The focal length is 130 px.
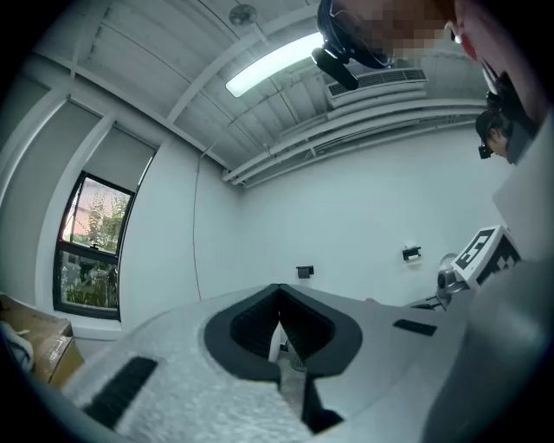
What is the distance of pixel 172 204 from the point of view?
129.9cm

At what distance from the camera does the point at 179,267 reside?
1.23 m

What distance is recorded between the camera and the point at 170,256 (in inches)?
46.12

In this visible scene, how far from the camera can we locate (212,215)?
179.9 cm

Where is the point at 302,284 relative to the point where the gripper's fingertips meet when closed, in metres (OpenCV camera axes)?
(0.289, 0.694, 1.334)

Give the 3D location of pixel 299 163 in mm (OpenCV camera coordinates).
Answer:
(342, -881, 1870)

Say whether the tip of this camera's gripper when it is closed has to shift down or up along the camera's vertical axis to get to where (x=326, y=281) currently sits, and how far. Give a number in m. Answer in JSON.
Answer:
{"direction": "down", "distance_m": 0.617}

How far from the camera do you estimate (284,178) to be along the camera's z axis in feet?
6.66

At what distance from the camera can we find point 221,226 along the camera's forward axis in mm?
1899

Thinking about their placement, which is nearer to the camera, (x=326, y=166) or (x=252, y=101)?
(x=252, y=101)

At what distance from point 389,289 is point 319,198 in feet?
4.28

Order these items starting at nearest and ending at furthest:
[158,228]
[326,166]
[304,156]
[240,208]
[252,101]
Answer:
[158,228] < [252,101] < [326,166] < [304,156] < [240,208]

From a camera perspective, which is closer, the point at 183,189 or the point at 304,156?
the point at 183,189

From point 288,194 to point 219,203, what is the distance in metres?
1.09

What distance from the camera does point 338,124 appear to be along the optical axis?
1242 mm

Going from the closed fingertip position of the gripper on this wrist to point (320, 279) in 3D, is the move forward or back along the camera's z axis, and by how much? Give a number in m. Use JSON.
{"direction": "forward", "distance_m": 1.252}

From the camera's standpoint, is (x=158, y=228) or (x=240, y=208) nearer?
(x=158, y=228)

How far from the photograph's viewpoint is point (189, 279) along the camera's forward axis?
1.29 metres

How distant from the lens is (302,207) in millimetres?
1727

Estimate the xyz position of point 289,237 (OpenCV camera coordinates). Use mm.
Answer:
(160, 215, 1697)

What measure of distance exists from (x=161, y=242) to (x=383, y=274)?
2322mm

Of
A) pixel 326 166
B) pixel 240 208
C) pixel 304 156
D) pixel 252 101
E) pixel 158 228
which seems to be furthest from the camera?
pixel 240 208

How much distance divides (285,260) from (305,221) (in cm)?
55.7

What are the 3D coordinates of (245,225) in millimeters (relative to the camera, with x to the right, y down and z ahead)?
(-538, 72, 2164)

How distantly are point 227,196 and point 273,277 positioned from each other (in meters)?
1.49

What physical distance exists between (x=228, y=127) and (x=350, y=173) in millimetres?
1779

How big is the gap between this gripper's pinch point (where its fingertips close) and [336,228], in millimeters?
1484
